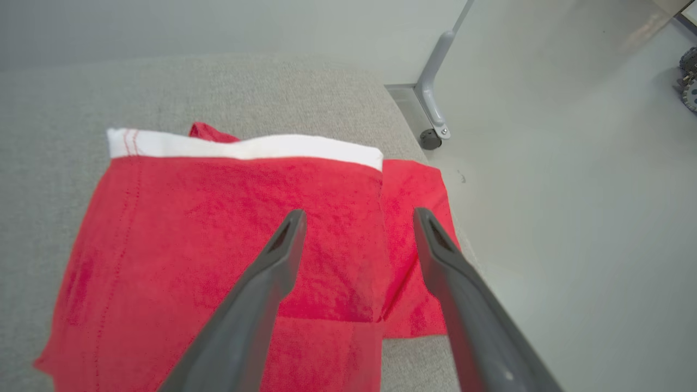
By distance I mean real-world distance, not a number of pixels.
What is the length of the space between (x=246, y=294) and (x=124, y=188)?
131 mm

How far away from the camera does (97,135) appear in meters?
0.212

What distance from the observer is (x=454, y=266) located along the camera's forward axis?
0.077 metres

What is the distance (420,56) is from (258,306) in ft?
2.482

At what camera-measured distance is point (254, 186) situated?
0.565 ft

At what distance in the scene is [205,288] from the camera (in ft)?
0.464

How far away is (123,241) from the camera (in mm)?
139

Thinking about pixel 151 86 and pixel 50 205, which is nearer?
pixel 50 205

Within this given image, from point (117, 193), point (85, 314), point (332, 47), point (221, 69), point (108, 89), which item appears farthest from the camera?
point (332, 47)

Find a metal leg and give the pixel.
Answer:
[429,92]

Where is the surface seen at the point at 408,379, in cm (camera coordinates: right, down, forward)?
(4.1, 13.0, 18.8)

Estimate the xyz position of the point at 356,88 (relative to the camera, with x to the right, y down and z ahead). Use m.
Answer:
(0.010, -0.133, 0.334)

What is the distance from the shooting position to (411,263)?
7.94 inches

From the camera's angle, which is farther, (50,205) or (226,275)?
(50,205)

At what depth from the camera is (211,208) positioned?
0.159 metres

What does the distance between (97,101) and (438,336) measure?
35.3 cm

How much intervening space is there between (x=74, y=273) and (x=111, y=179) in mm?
52

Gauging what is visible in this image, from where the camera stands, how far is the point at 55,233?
17.1 centimetres
